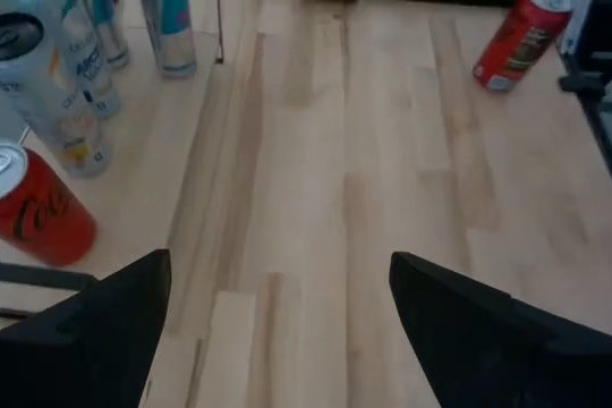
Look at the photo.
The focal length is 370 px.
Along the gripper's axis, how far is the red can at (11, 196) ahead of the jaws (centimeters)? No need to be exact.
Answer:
The axial distance from the jaws to the red can at (11, 196) is 14 centimeters.
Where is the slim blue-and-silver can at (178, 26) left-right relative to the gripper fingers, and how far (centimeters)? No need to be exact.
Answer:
Laterally, the slim blue-and-silver can at (178, 26) lies away from the gripper tips by 10 centimeters to the left.
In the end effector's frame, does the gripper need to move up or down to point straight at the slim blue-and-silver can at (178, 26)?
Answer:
For pointing at the slim blue-and-silver can at (178, 26), the required vertical shift in gripper coordinates is up.
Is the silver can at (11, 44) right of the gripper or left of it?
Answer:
The silver can at (11, 44) lies to the gripper's left.
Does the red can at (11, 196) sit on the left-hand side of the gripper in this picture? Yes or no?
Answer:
yes
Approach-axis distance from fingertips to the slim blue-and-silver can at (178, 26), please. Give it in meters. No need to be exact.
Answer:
In the pointing direction, the distance still to close between the jaws and the slim blue-and-silver can at (178, 26) is 0.36 meters.
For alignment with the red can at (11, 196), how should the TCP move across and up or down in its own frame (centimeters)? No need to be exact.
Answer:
The alignment correction needed for the red can at (11, 196) in the gripper's frame is 18 centimeters to the left and 2 centimeters down.
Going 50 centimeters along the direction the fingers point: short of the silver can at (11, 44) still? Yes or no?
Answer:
no
